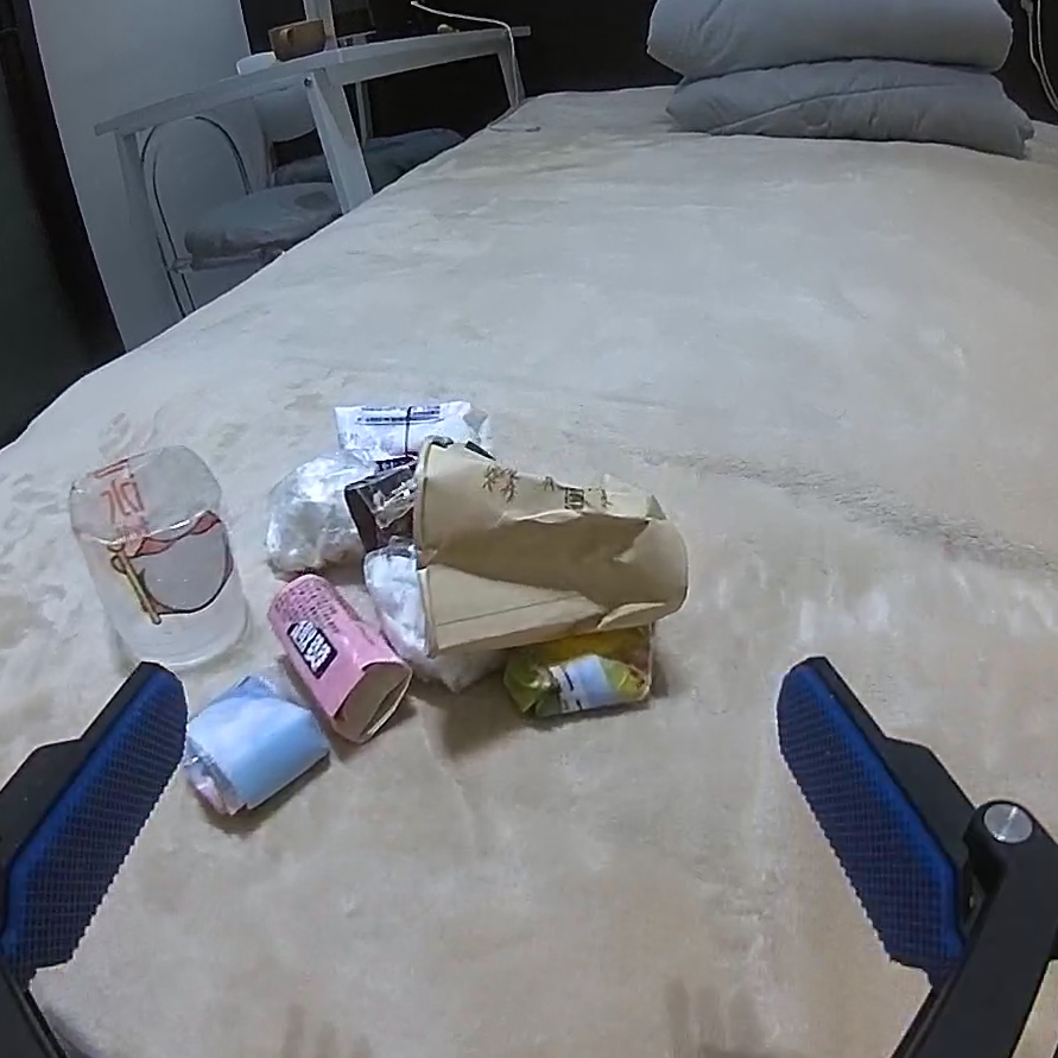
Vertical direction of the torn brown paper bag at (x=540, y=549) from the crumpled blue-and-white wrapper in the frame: up
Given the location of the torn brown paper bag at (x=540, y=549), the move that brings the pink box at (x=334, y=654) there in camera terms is 69 mm right, 40 mm up and 23 mm back.
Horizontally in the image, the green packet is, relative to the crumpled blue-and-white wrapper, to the right.
